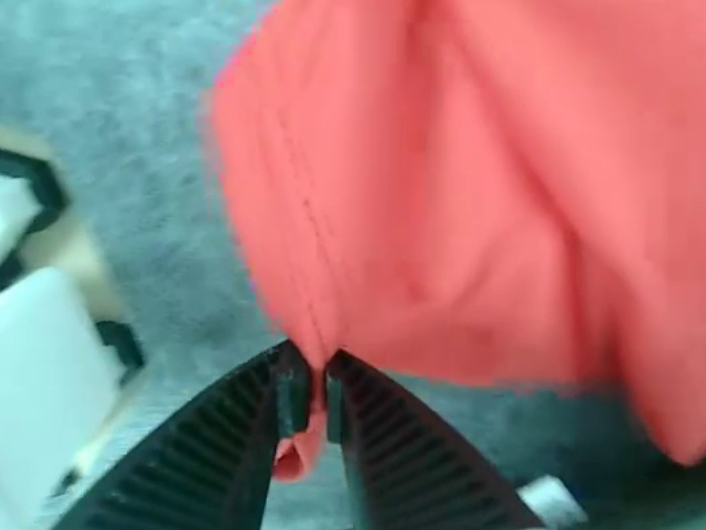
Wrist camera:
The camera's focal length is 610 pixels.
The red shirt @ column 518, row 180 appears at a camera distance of 14.2 centimetres.
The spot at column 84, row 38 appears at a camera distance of 14.2 centimetres.
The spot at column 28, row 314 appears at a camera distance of 15.1 centimetres.
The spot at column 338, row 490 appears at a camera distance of 20.6 centimetres.
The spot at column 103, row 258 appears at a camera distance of 17.0 centimetres.
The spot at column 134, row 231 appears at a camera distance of 16.6 centimetres.
